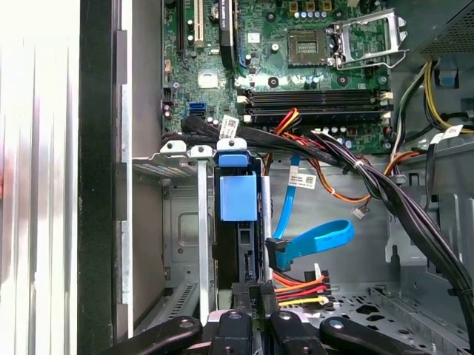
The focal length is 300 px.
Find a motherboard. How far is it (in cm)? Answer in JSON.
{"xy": [249, 61], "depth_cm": 31.3}
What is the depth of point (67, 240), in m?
0.327
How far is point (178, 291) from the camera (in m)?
0.288
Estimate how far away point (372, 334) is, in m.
0.097
